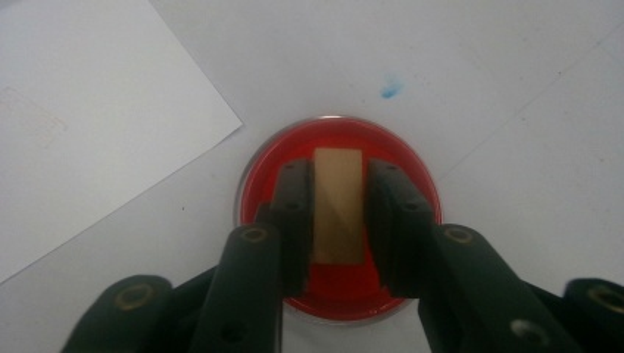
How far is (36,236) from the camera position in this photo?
118 mm

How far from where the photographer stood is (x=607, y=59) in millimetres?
172

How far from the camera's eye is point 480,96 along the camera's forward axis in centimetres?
15.7

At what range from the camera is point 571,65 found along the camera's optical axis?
0.552 ft

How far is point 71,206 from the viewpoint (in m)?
0.123

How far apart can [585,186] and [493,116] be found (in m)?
0.053

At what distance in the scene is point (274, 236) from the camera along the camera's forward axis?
7.1cm

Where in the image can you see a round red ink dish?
(412, 172)

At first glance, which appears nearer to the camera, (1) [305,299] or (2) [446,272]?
(2) [446,272]

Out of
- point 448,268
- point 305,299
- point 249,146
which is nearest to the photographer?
point 448,268

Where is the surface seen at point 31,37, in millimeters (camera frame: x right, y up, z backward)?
(-122, 61, -139)

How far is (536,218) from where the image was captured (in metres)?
0.143

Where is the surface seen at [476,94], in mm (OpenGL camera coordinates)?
(81, 40, -157)

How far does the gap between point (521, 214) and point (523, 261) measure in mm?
21

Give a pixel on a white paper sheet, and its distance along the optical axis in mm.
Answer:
(89, 111), 133 mm

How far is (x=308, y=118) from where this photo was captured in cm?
14.3

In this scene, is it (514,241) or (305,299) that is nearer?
(305,299)

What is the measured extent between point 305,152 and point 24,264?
0.363 feet

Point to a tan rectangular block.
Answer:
(339, 202)

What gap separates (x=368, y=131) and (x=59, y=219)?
124 mm
